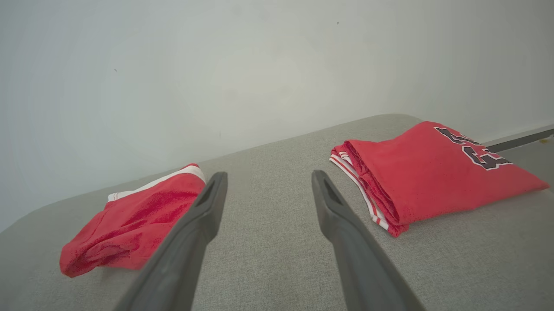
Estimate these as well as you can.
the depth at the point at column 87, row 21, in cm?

46.8 cm.

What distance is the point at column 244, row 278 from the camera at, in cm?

It's about 22.7 cm away.

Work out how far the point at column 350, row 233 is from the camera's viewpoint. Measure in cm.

Depth: 7.4 cm.

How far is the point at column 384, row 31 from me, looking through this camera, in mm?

About 530 mm.

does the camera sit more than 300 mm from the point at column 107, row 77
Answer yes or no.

yes

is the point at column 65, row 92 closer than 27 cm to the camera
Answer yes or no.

no

